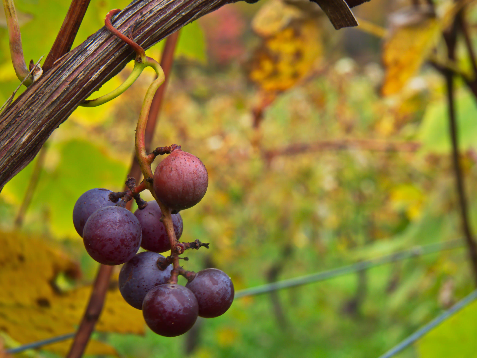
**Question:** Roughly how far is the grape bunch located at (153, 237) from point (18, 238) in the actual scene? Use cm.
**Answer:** Point (18, 238) lies at a distance from the grape bunch located at (153, 237) of about 9.7 centimeters.

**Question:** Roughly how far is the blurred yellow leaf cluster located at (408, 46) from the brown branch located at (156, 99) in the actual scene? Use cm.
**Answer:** The brown branch located at (156, 99) lies at a distance from the blurred yellow leaf cluster located at (408, 46) of about 18.7 centimeters.

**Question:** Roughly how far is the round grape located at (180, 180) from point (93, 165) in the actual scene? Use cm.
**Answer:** Point (93, 165) lies at a distance from the round grape located at (180, 180) of about 24.0 centimeters.

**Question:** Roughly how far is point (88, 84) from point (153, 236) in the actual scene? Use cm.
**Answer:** Point (153, 236) lies at a distance from point (88, 84) of about 4.7 centimeters.

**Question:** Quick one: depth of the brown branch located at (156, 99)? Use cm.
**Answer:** The photo places the brown branch located at (156, 99) at a depth of 25.7 centimeters.

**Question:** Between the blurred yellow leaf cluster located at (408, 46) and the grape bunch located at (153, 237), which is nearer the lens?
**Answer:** The nearer to the camera, of the grape bunch located at (153, 237) and the blurred yellow leaf cluster located at (408, 46), is the grape bunch.

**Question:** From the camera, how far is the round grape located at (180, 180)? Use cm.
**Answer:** The z-distance from the camera to the round grape located at (180, 180) is 17.1 centimeters.

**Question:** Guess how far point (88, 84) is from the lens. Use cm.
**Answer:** The photo places point (88, 84) at a depth of 17.9 centimeters.

